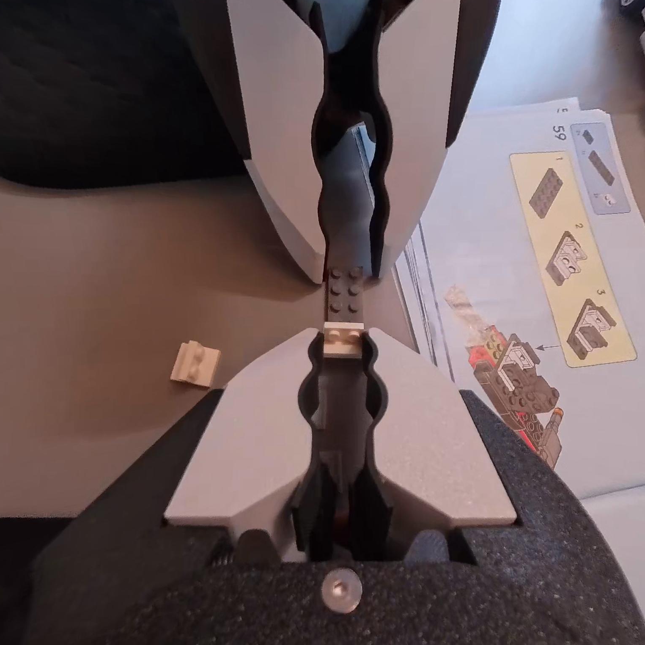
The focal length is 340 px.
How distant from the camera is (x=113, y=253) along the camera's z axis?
0.17 meters

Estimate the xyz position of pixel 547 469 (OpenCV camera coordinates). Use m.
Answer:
(0.050, 0.032, 0.067)

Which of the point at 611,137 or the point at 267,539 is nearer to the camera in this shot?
the point at 267,539

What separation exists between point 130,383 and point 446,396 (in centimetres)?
12.6

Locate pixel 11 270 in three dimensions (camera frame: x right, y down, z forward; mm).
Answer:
(-132, -20, 161)

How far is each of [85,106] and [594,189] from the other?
247mm

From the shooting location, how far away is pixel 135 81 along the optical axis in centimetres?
16.9

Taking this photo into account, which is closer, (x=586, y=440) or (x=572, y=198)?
(x=586, y=440)

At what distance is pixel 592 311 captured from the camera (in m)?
0.15

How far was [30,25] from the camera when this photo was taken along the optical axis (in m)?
0.18

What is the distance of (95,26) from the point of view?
17.9 cm

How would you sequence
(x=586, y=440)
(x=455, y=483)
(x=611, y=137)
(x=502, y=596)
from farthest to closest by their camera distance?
(x=611, y=137), (x=586, y=440), (x=455, y=483), (x=502, y=596)

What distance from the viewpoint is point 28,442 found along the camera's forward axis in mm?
138

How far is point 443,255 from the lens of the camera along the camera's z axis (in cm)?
16.5

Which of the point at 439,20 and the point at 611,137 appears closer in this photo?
the point at 439,20

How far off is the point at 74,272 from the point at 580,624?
198 mm

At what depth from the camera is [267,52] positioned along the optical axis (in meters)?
0.11

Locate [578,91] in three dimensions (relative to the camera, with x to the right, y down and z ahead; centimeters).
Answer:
(14.9, -13.1, 19.8)

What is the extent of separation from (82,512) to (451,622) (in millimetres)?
140

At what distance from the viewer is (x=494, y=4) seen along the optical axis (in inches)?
4.43

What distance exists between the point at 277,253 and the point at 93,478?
0.12m

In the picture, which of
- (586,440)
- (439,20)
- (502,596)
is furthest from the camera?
(586,440)

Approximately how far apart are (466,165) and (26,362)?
222 millimetres
